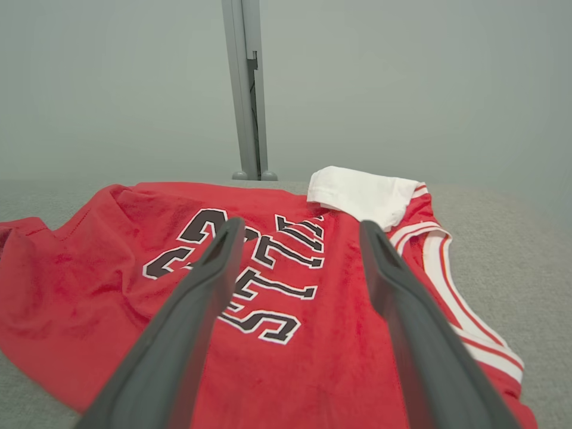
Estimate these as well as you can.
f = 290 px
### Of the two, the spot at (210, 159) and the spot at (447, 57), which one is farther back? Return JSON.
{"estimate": "spot at (210, 159)"}

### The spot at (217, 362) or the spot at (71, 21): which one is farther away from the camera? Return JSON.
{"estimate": "spot at (71, 21)"}

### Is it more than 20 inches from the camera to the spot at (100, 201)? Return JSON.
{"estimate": false}

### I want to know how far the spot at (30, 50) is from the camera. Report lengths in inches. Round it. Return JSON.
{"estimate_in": 24}

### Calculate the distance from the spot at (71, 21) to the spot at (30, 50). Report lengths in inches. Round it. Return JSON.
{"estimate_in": 5}

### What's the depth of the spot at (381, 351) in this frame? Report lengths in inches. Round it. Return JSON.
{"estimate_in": 7}

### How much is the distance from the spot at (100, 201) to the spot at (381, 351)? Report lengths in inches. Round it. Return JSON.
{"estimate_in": 10}

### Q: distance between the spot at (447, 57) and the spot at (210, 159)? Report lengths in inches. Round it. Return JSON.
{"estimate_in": 21}

